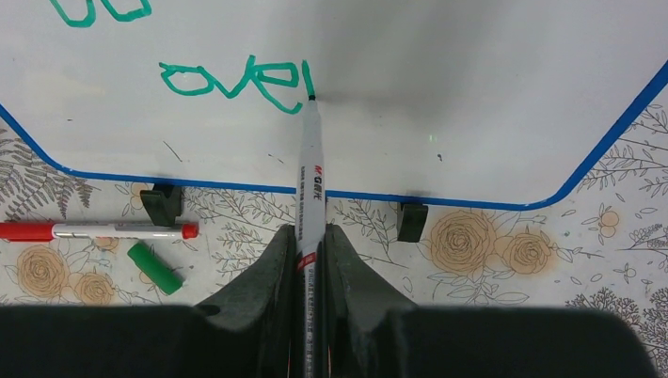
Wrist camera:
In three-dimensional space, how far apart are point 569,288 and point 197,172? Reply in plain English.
The distance is about 240 millimetres.
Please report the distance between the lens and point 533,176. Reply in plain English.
214 millimetres from the camera.
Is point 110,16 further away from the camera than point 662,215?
no
